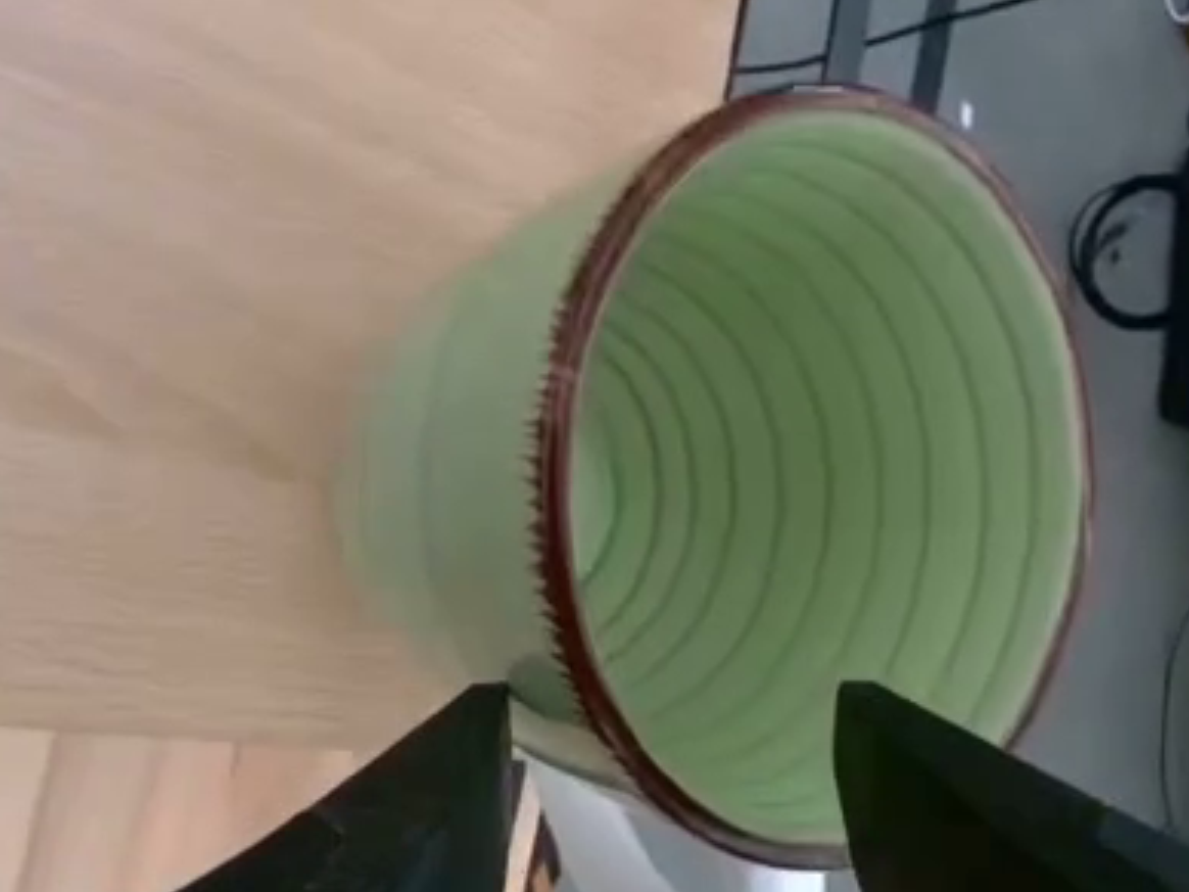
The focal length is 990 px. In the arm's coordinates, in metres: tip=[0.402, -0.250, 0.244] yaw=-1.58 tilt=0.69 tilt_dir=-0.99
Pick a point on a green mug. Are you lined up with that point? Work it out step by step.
Green mug: at (715, 470)
Where the gripper would land if it went straight down: (358, 642)
Error right in the picture: about 0.047 m
Error up in the picture: about 0.031 m
Picture right, in the arm's axes = (cos(yaw), sin(yaw)) = (cos(-1.58), sin(-1.58)) = (-0.009, -1.000)
Picture up, in the arm's axes = (-sin(yaw), cos(yaw)) = (1.000, -0.009)
Move = error right * picture right + error up * picture up = 0.047 * (-0.009, -1.000) + 0.031 * (1.000, -0.009) = (0.031, -0.047) m
New position = tip + move = (0.402, -0.250) + (0.031, -0.047) = (0.433, -0.297) m
Length of the move = sqrt(0.031^2 + (-0.047)^2) = 0.056 m
Lined up (within 0.02 m)? 0.056 >= 0.02, so no
